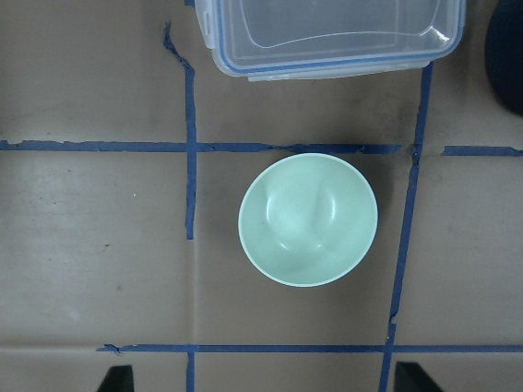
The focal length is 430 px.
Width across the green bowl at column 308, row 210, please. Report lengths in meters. 0.135 meters
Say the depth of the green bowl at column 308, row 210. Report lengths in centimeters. 46.3 centimeters
